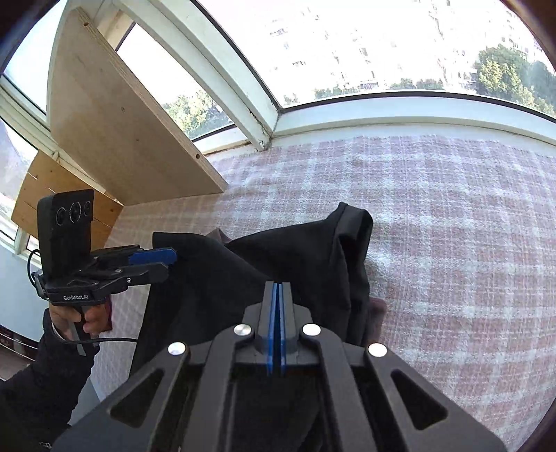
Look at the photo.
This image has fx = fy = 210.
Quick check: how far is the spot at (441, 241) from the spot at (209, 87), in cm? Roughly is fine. About 30cm.
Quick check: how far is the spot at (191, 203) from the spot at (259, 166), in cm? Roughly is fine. About 14cm.
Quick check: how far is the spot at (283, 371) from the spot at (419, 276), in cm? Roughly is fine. About 14cm.
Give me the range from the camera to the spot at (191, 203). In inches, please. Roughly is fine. About 14in.
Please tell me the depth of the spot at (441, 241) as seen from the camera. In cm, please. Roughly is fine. That's 15cm.
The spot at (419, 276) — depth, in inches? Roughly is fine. It's roughly 6in from the lens.
